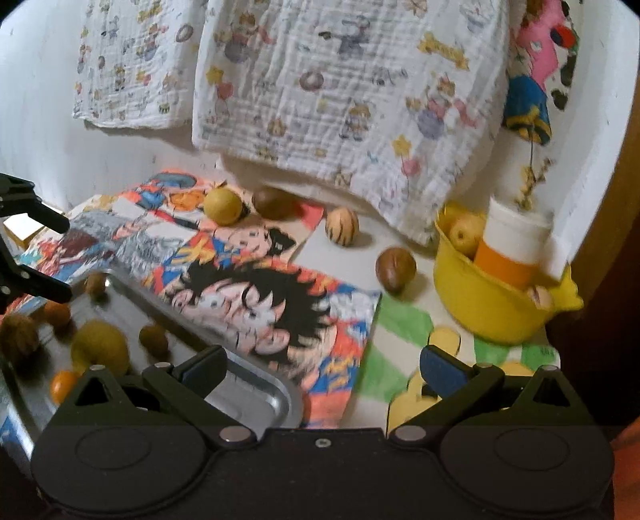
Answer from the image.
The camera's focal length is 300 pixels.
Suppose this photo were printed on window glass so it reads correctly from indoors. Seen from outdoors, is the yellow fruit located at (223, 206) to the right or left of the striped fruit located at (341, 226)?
right
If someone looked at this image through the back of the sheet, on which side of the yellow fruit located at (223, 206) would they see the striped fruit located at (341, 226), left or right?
left
